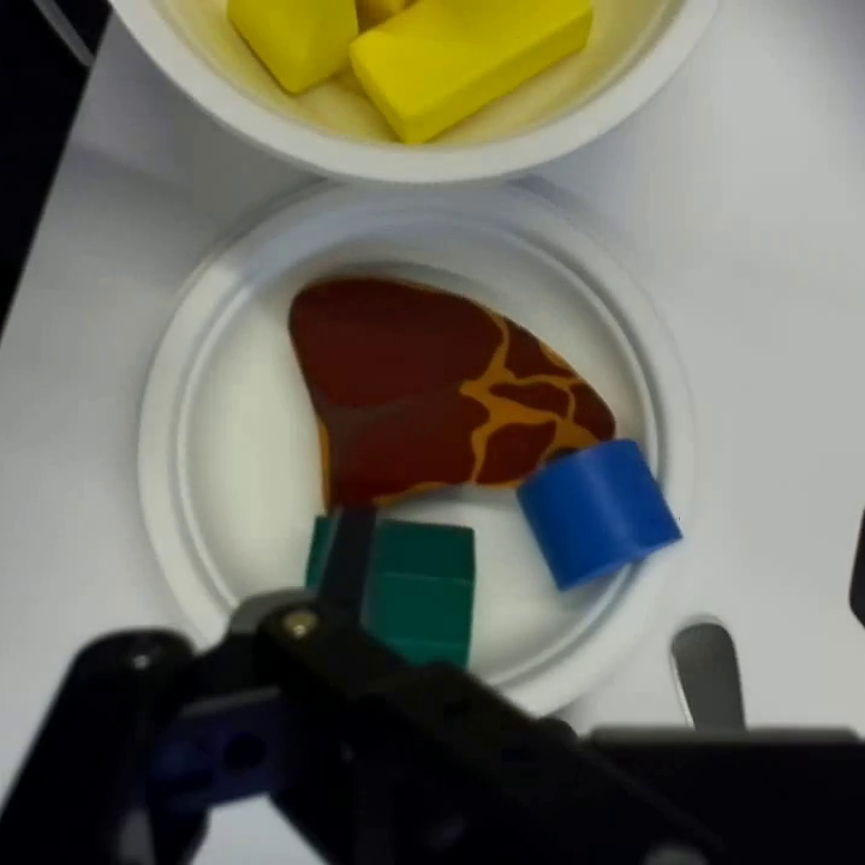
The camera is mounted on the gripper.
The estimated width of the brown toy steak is 0.069 m.
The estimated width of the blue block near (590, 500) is 0.034 m.
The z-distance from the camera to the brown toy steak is 0.234 m.
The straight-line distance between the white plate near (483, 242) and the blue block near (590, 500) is 0.079 m.
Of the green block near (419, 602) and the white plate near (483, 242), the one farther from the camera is the white plate.
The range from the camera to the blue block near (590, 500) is 0.223 m.
